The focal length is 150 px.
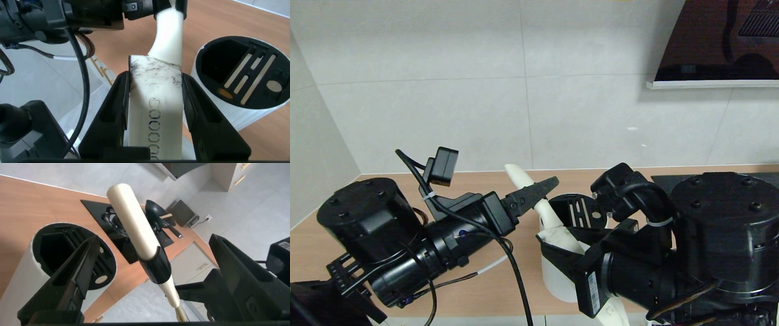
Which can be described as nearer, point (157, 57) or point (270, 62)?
point (157, 57)

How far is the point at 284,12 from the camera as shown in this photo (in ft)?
1.842

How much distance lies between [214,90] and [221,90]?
1.0 cm

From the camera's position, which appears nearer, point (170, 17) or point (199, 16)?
point (170, 17)

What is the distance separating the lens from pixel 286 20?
0.560 m

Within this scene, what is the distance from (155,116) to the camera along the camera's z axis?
125 mm

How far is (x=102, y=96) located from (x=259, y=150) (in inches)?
49.54

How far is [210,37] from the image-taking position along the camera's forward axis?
0.564 m

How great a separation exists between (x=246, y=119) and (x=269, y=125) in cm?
21.8

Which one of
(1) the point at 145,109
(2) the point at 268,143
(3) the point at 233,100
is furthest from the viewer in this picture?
(2) the point at 268,143

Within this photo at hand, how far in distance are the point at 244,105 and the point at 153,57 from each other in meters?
0.164

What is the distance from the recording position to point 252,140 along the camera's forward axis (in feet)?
1.180

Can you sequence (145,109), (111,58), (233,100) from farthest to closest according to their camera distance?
1. (111,58)
2. (233,100)
3. (145,109)

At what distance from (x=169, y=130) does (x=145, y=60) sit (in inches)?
2.52

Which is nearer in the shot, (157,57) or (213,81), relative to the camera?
(157,57)

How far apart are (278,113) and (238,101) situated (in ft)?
0.929

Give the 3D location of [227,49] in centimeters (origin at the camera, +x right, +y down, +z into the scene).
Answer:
(15.6, -5.8, 27.4)

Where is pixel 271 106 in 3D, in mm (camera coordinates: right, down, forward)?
(178, 37, 204)

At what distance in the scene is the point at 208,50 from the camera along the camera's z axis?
0.273m

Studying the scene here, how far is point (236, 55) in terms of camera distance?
0.877 ft

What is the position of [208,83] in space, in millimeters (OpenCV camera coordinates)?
(103, 5, 234)

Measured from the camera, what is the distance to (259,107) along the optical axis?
20.5 centimetres

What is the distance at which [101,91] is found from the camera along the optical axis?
56.75 inches
